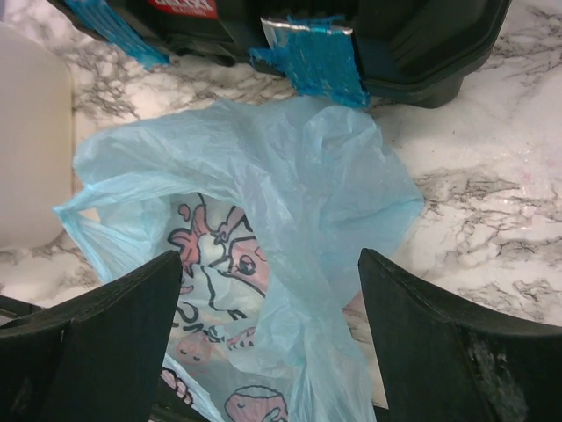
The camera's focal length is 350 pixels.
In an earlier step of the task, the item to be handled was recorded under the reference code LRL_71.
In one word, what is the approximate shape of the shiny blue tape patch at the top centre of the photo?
Rectangular
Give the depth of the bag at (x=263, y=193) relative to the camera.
20.2 cm.
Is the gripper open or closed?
It is open
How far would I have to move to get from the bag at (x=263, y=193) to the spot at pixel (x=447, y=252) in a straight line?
19.0 cm.
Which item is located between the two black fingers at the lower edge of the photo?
A light blue plastic bag
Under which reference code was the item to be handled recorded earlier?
The item was recorded under the reference code LRL_71.
